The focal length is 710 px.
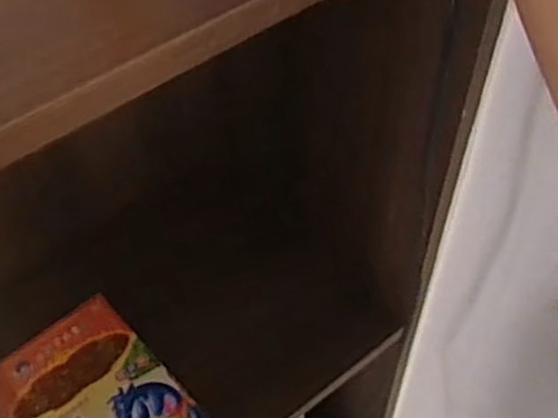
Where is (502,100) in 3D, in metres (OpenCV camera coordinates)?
(0.148, -0.072, 0.473)

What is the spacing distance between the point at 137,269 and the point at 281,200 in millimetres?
203

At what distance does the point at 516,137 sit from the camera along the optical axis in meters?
0.49

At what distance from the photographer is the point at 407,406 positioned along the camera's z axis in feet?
2.75

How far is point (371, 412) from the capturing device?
103.8 cm

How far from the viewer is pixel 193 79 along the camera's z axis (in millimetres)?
754

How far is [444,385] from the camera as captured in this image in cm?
75.0

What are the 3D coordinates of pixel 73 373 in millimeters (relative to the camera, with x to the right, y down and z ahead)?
(-188, 151, 642)

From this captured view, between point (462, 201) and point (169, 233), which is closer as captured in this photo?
point (462, 201)

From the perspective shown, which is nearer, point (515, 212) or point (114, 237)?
point (515, 212)

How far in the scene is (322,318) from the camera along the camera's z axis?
0.78m

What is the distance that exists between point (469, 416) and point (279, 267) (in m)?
0.25

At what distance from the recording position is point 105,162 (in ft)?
2.63

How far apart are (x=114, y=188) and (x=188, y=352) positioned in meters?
0.21

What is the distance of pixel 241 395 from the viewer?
837mm

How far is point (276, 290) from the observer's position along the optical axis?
2.615 feet

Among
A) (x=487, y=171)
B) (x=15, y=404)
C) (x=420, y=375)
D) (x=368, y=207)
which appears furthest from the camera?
(x=420, y=375)

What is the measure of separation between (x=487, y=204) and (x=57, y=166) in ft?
1.59

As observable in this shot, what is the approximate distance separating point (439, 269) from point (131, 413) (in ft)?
1.00

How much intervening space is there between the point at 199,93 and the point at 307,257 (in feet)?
0.70

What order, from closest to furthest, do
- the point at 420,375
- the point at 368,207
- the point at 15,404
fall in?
the point at 15,404
the point at 368,207
the point at 420,375

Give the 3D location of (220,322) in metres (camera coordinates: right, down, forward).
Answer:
(-0.069, 0.134, 0.830)
